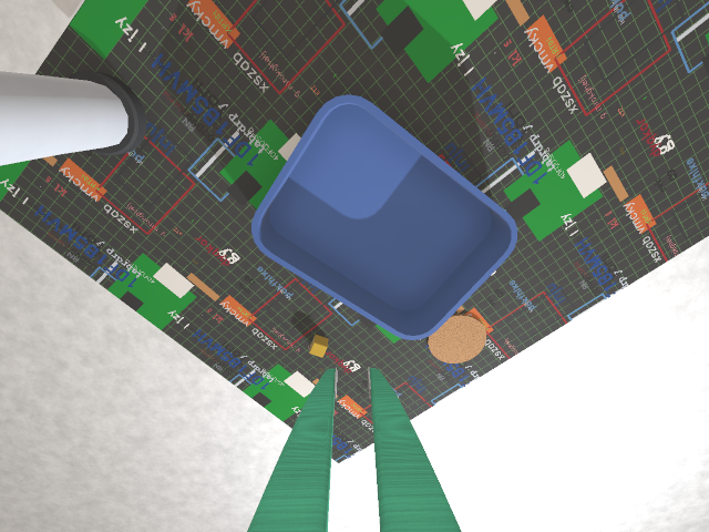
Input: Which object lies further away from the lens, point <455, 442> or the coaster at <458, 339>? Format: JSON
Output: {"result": "point <455, 442>"}
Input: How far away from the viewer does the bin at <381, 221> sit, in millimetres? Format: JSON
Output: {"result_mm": 468}
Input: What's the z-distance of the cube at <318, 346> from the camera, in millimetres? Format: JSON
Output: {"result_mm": 528}
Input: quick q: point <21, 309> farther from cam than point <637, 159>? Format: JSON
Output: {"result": true}
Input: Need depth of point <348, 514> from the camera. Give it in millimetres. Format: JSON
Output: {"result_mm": 1791}
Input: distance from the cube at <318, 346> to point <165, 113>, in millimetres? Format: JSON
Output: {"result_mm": 369}
